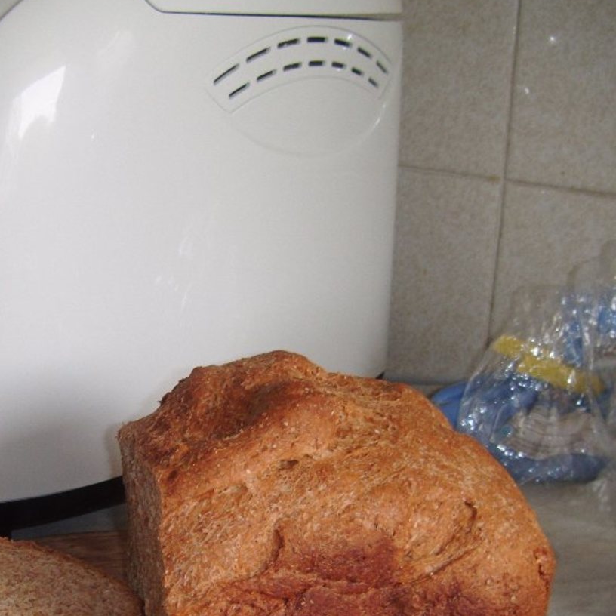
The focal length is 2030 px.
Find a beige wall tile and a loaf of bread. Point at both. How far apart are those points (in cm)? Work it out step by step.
Beige wall tile: pixel (441, 274), depth ~ 115.0 cm
Loaf of bread: pixel (323, 560), depth ~ 78.9 cm
Offset in the image plane ~ 17.5 cm
Depth offset = 115.0 - 78.9 = 36.1 cm
Straight-line distance = sqrt(offset in the image plane**2 + depth offset**2) = sqrt(17.5**2 + 36.1**2) = 40.1 cm
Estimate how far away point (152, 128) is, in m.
0.889
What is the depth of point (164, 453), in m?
0.813
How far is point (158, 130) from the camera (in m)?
0.892
